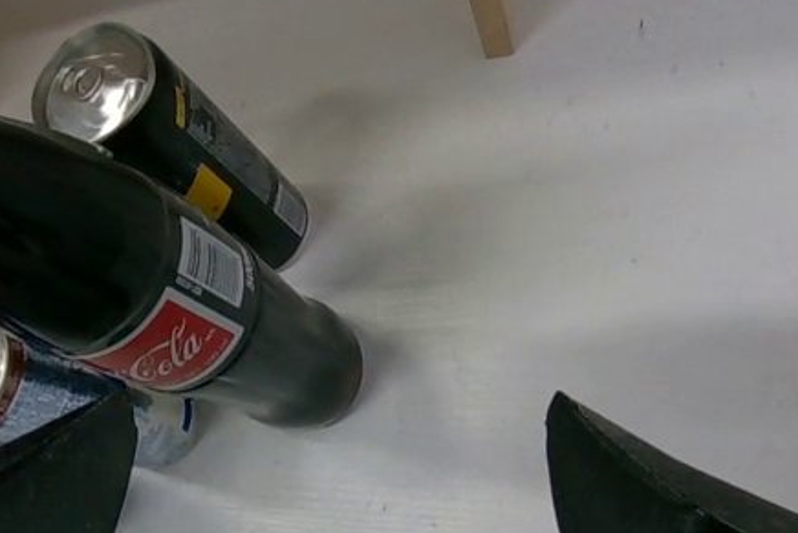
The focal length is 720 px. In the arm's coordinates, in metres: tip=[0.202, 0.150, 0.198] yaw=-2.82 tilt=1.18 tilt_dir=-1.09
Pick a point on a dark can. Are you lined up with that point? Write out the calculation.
Dark can: at (174, 132)
Where the gripper would land if lowered straight down: (505, 479)
Error right in the image ≈ -0.096 m
Error up in the image ≈ 0.123 m
Image right, in the arm's axes = (cos(yaw), sin(yaw)) = (cos(-2.82), sin(-2.82)) = (-0.949, -0.316)
Image up, in the arm's axes = (-sin(yaw), cos(yaw)) = (0.316, -0.949)
Move = error right × image right + error up × image up = -0.096 × (-0.949, -0.316) + 0.123 × (0.316, -0.949) = (0.130, -0.086) m
New position = tip + move = (0.202, 0.150) + (0.130, -0.086) = (0.332, 0.064) m
Distance to move = √(0.130² + (-0.086)²) = 0.156 m
Lined up (within 0.02 m)? 0.156 ≥ 0.02, so no
